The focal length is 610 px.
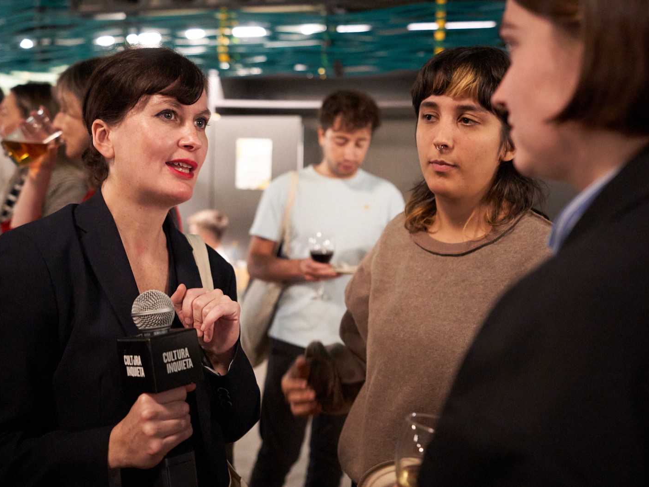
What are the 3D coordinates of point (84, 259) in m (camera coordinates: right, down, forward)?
(-0.54, 0.03, 1.35)

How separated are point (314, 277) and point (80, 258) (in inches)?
60.9

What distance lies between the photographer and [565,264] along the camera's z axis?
66cm

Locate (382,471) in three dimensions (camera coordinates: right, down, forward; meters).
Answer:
(0.12, 0.47, 1.26)

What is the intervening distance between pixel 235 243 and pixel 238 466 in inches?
78.9

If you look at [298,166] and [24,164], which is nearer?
[24,164]

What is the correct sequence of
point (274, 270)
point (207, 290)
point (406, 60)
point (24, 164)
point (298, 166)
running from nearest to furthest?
point (207, 290) < point (24, 164) < point (274, 270) < point (406, 60) < point (298, 166)

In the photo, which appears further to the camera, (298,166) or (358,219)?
(298,166)

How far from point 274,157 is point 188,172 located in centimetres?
346

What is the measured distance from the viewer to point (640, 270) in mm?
636

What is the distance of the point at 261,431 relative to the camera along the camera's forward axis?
287cm

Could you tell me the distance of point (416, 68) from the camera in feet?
13.1

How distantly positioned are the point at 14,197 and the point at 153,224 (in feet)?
4.94

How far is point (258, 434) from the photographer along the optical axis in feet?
12.5

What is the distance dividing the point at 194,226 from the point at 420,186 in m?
2.97

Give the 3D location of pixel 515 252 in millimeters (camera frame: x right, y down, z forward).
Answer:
(454, 22, 1449)

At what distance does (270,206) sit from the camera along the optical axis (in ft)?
9.83

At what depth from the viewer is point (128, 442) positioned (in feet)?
3.92

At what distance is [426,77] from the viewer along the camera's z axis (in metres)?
1.53

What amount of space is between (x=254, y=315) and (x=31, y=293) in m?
1.71

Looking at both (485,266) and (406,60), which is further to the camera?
(406,60)

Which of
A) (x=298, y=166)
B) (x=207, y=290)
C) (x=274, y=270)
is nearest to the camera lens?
(x=207, y=290)

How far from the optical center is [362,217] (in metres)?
2.98
